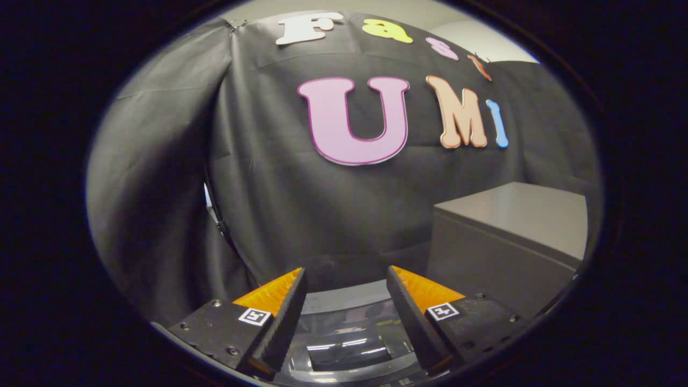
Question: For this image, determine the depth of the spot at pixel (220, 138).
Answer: About 314 mm

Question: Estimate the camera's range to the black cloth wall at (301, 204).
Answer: About 384 mm

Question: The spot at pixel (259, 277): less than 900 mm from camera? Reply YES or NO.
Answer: YES

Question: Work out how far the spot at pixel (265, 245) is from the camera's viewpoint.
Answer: About 390 mm

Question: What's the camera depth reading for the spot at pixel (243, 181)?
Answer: About 353 mm

